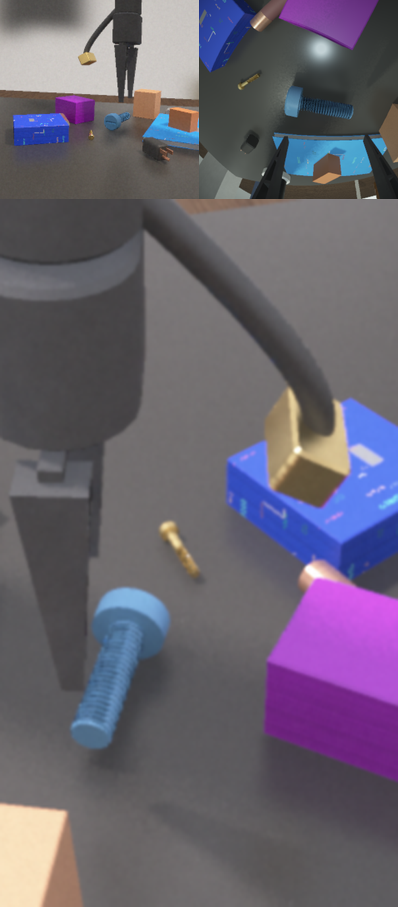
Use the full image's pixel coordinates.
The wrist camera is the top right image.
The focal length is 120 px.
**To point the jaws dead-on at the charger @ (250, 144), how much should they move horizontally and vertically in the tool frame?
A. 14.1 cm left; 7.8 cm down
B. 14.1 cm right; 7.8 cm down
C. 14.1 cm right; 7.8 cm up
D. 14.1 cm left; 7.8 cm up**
A. 14.1 cm left; 7.8 cm down

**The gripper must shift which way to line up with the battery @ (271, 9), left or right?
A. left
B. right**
A. left

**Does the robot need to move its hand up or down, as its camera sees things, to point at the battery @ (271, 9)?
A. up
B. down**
A. up

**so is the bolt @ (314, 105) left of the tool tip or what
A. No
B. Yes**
B. Yes

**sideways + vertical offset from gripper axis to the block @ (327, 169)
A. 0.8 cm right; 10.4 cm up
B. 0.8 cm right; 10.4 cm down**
B. 0.8 cm right; 10.4 cm down

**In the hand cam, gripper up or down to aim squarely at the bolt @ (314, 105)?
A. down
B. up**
B. up

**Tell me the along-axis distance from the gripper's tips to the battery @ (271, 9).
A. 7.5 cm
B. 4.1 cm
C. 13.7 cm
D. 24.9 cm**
B. 4.1 cm

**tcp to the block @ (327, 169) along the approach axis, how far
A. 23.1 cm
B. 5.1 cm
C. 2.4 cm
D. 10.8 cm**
C. 2.4 cm

